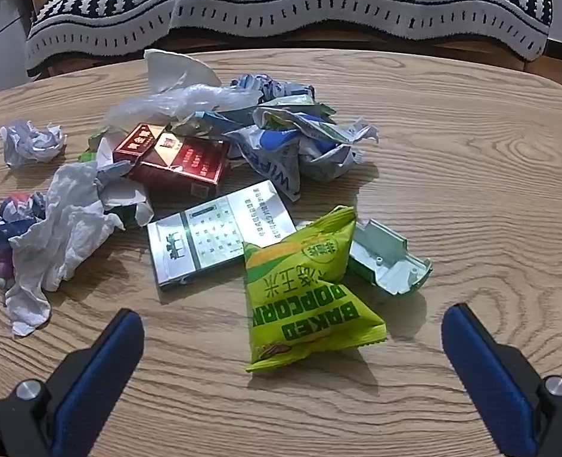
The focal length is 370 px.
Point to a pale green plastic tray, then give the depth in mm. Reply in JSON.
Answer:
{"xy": [387, 264], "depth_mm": 222}

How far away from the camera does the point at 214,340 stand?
0.22 metres

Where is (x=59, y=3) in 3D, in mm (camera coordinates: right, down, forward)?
(-706, -688, 826)

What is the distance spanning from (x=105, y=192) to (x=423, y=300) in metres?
0.24

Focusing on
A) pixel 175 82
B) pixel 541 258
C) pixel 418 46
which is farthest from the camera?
pixel 418 46

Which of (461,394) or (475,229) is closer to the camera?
(461,394)

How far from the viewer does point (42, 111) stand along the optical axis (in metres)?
0.43

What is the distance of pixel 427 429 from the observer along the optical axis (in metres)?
0.17

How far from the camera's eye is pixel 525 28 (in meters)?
0.74

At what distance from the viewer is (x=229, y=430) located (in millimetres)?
180

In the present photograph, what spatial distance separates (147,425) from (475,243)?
0.836 feet

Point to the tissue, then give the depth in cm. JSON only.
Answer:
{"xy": [59, 237], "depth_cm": 23.1}

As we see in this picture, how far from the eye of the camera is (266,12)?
2.678ft

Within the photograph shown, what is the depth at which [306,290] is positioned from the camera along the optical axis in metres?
0.18

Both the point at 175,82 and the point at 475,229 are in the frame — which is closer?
the point at 475,229

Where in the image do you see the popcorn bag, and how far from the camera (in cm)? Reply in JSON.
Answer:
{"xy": [304, 291], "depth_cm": 18.3}

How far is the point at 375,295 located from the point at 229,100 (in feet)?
0.65

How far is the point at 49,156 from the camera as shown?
0.33m

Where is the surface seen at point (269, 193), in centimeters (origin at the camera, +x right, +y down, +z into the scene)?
(-0.8, -2.6, 26.8)

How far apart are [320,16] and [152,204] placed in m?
0.77
